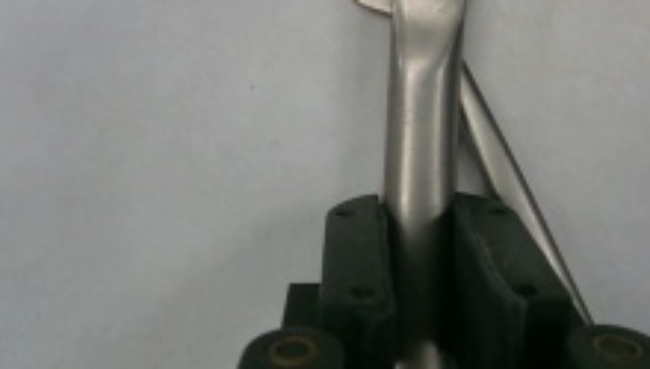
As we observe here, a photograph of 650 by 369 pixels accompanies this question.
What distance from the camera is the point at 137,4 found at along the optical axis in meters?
0.117

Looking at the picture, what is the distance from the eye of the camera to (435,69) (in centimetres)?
9.1

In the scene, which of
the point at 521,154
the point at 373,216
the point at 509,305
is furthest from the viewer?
the point at 521,154

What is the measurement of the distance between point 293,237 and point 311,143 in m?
0.017

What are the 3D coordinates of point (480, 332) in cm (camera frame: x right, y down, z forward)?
(1.9, 1.8, 7.8)

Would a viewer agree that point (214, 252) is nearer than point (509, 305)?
No

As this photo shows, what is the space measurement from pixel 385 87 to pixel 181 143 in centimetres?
3.7

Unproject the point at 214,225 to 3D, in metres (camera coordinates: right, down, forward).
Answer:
(-0.019, 0.007, 0.113)

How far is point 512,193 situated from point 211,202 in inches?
2.03

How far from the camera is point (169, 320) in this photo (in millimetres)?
113

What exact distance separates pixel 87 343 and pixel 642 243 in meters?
0.099

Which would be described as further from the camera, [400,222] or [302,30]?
[302,30]

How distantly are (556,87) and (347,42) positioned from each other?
38mm

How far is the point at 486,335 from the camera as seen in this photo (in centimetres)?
7.6

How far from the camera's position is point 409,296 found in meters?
0.089

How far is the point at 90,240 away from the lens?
0.114 meters

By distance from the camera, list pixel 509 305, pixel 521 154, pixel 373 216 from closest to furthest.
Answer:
1. pixel 509 305
2. pixel 373 216
3. pixel 521 154

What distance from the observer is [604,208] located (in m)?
0.109

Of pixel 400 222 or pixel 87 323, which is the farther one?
pixel 87 323

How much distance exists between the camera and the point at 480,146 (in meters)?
0.102

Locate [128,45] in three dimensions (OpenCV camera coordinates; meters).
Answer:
(-0.035, -0.024, 0.116)

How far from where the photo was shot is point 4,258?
4.53 inches
